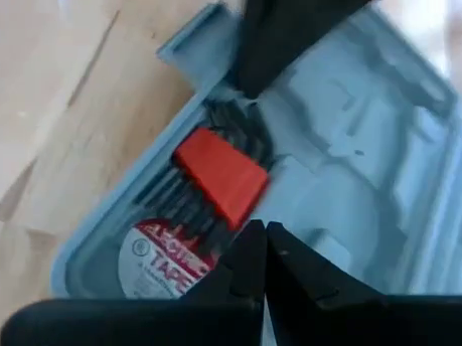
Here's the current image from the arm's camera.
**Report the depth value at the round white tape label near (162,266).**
About 0.110 m

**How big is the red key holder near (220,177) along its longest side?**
About 0.037 m

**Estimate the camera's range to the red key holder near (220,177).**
About 0.121 m

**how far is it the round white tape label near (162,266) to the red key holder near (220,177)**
About 0.037 m

